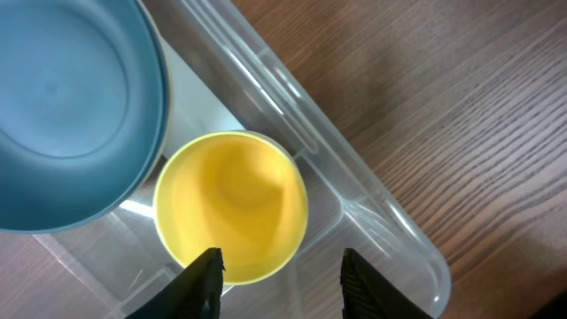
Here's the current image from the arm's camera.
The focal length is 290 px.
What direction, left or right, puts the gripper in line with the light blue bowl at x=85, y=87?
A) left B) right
A)
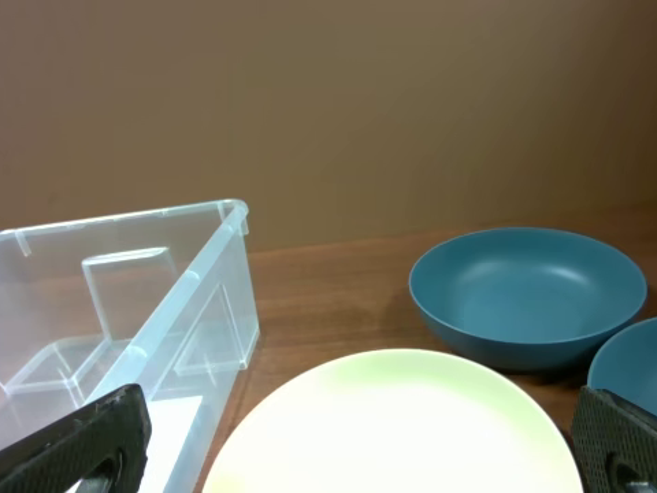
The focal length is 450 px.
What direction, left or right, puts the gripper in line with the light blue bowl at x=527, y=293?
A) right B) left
A)
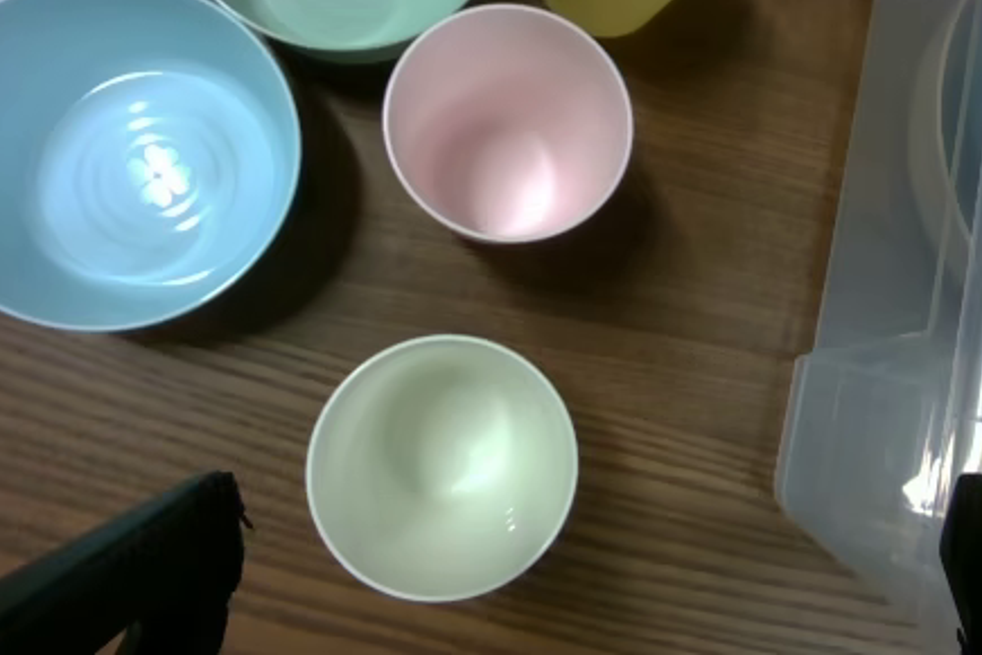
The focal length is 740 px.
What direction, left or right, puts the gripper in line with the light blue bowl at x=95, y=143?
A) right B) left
B)
